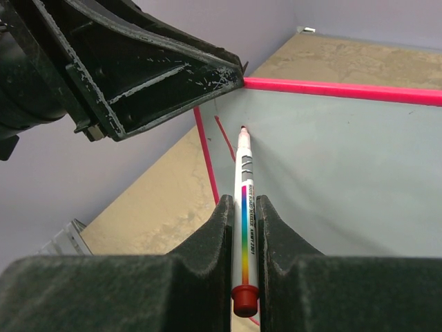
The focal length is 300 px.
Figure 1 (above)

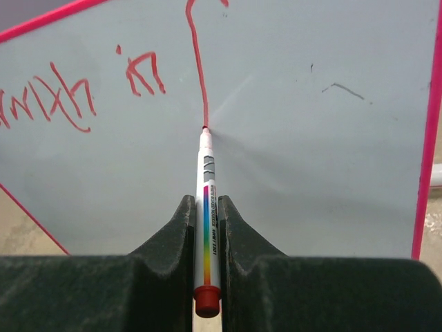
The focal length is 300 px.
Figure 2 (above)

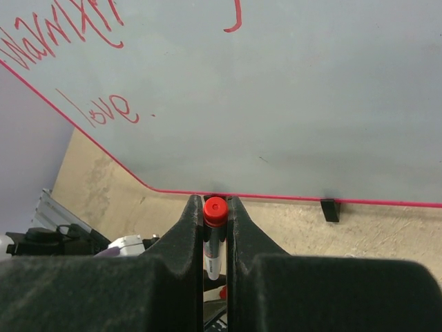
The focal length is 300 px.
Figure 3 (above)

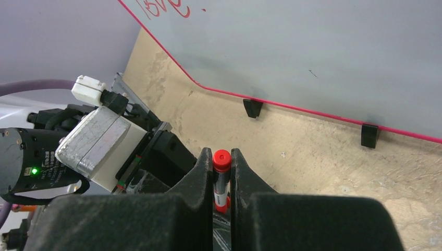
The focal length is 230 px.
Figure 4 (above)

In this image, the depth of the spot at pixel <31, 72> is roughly 57.0 cm.
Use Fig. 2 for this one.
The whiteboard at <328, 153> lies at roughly 19.6 cm from the camera.
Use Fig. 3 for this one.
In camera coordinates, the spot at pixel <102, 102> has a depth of 30.6 cm.
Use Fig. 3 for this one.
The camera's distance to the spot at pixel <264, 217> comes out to 36.1 cm.
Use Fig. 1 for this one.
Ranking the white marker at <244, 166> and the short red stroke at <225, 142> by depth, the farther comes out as the short red stroke.
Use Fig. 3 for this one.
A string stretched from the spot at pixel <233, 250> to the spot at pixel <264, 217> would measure 28.4 cm.
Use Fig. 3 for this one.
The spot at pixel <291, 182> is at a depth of 29.9 cm.
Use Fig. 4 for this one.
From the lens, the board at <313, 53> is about 17.7 cm away.
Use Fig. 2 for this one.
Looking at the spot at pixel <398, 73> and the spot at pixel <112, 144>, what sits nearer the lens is the spot at pixel <398, 73>.
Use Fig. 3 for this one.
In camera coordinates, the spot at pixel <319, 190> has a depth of 29.1 cm.
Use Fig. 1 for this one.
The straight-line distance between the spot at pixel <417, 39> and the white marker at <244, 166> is 64.0 cm.
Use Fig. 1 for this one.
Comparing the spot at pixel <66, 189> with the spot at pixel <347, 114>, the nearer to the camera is the spot at pixel <347, 114>.
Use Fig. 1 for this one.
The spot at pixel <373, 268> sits 3.2 cm from the camera.
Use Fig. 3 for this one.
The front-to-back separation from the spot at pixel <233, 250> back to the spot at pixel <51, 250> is 38.1 cm.
